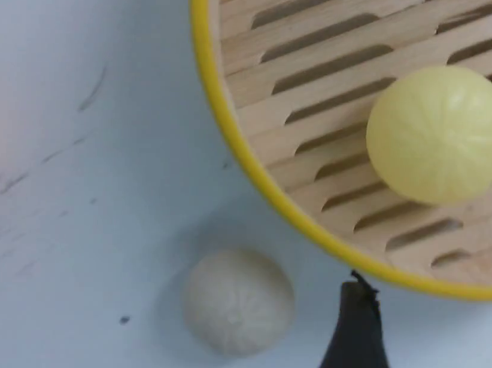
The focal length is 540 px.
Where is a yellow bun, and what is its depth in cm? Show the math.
Pixel: (439, 128)
Endpoints: (440, 66), (440, 204)
Apparent size = 204 - 66 = 138 px
True size ~ 5.1 cm
Distance = focal length * true size / apparent size = 540 * 5.1 / 138 = 20.0 cm
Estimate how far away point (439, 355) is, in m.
0.27
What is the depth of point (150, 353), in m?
0.27
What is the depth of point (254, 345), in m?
0.23
